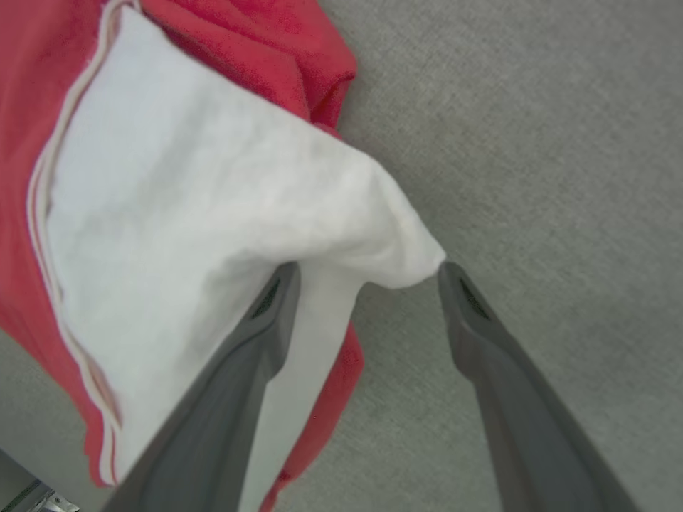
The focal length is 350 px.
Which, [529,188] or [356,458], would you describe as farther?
[356,458]

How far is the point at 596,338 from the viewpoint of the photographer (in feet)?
0.465

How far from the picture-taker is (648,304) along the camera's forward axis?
0.138m

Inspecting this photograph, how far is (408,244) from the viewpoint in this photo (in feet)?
0.347

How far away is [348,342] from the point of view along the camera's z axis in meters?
0.142

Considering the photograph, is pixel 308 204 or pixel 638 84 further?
pixel 638 84

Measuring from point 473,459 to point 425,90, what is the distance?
0.537 feet

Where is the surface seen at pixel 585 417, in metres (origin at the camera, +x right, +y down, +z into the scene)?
(0.111, 0.074, 0.148)

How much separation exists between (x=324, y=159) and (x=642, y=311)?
0.491ft

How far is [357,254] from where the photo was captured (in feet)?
0.344

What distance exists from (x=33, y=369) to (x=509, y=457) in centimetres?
21.7

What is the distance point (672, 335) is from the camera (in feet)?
0.458

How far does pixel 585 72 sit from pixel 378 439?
0.586 ft

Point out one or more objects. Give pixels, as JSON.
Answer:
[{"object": "white sleeve", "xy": [209, 185]}]

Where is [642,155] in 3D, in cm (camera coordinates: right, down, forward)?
(12.2, -4.1, 13.0)

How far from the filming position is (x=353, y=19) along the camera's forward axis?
0.129m

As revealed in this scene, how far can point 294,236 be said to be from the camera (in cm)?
9.9

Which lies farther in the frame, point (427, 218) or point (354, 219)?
point (427, 218)
